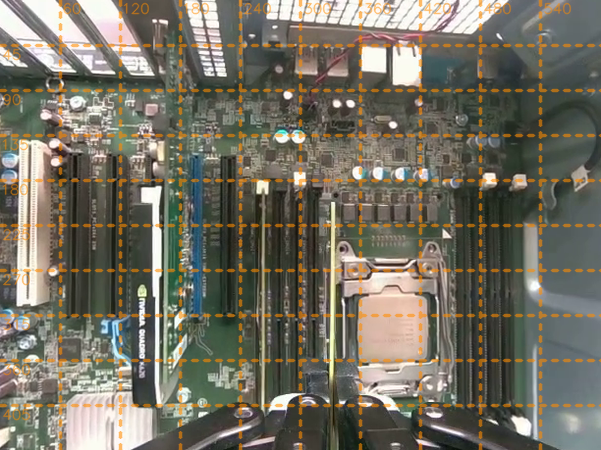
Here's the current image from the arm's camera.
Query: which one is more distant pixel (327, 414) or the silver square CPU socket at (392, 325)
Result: The silver square CPU socket at (392, 325).
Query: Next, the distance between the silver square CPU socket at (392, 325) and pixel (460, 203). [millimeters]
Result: Roughly 87 millimeters.
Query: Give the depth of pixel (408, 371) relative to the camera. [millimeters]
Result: Roughly 230 millimeters.
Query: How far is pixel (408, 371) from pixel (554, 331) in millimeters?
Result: Roughly 88 millimeters.
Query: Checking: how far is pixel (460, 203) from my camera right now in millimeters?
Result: Roughly 242 millimeters.
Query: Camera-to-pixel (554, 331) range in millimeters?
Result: Roughly 224 millimeters.
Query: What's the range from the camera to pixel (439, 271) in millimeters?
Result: Roughly 237 millimeters.
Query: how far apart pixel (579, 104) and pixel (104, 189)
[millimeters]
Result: Roughly 262 millimeters.
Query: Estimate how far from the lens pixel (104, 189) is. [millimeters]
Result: Roughly 218 millimeters.
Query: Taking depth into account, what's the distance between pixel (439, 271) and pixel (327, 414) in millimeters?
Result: Roughly 150 millimeters.
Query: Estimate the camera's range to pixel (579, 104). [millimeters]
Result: Roughly 204 millimeters.
